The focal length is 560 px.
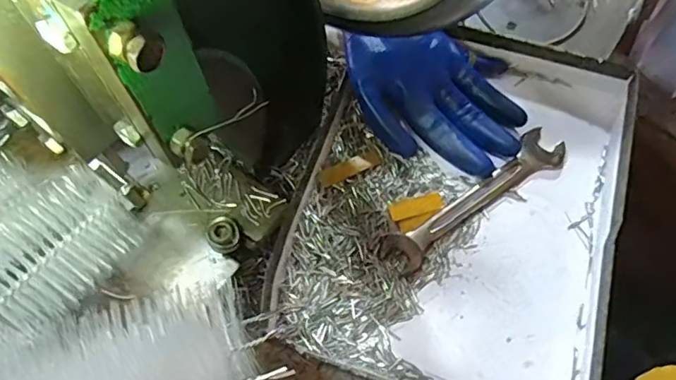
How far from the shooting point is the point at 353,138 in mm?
468

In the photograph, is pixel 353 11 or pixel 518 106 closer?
pixel 353 11

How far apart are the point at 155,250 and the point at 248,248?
0.201 feet

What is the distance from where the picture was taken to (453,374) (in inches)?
15.70

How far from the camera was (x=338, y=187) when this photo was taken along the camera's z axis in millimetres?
446

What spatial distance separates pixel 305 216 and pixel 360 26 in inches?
5.78

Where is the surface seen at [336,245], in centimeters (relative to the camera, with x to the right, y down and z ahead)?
(-0.1, 4.2, 42.6)

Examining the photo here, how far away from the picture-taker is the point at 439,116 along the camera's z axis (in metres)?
0.456

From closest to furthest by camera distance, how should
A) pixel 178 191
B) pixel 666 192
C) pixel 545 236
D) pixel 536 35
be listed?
pixel 178 191
pixel 545 236
pixel 536 35
pixel 666 192

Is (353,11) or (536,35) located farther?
(536,35)

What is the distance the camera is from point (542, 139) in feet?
1.542

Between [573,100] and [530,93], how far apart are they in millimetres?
37

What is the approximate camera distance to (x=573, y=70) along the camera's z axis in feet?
1.589

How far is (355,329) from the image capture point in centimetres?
40.9

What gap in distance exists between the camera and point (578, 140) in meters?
0.471

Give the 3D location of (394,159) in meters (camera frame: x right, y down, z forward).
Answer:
(0.046, -0.025, 0.459)

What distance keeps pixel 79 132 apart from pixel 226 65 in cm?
9.3

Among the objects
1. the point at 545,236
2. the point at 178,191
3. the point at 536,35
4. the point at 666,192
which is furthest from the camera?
the point at 666,192

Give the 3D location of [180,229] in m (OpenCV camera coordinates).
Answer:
(-0.106, 0.027, 0.379)

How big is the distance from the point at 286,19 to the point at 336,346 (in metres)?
0.228

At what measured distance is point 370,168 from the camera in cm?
45.6

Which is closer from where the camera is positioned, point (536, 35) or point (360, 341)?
point (360, 341)

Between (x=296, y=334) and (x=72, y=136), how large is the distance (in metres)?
0.210
